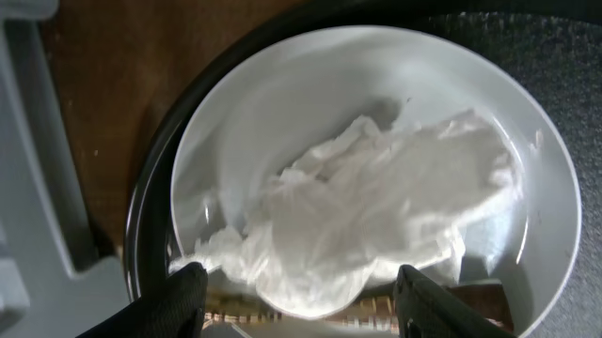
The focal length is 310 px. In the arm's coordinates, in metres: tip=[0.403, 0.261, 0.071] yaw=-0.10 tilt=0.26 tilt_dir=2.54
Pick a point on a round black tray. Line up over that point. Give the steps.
Round black tray: pixel (528, 41)
Spot straight below the gripper: (316, 228)
Error right in the picture: about 0.078 m
Error up in the picture: about 0.074 m
Picture right, in the arm's axes = (cos(yaw), sin(yaw)) = (cos(-0.10), sin(-0.10)) = (0.995, -0.100)
Picture up, in the arm's axes = (-sin(yaw), cos(yaw)) = (0.100, 0.995)
Move = error right * picture right + error up * picture up = 0.078 * (0.995, -0.100) + 0.074 * (0.100, 0.995) = (0.085, 0.066) m
Target = tip + move = (0.403, 0.261) + (0.085, 0.066) = (0.488, 0.327) m
Distance to move = sqrt(0.085^2 + 0.066^2) = 0.108 m
Lined up already (within 0.02 m)? 0.108 >= 0.02, so no
